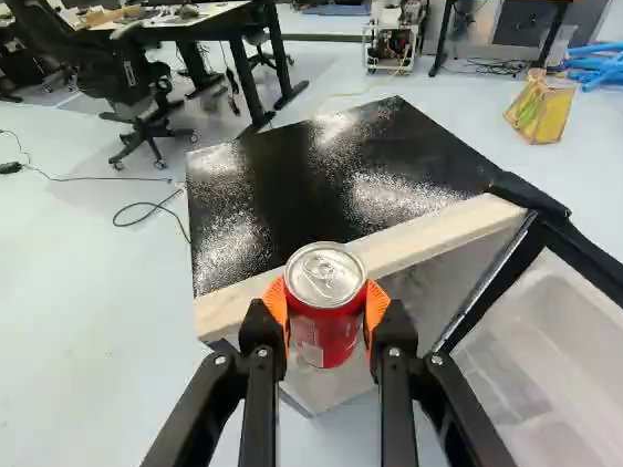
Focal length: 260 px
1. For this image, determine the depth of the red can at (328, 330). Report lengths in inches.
approximately 6.9 in
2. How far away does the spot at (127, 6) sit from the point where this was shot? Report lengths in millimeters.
approximately 2061 mm
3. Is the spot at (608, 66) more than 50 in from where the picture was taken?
yes
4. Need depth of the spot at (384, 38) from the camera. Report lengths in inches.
approximately 100.0 in
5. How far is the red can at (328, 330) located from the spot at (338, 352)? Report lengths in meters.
approximately 0.038 m
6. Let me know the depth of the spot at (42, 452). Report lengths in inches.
approximately 35.5 in
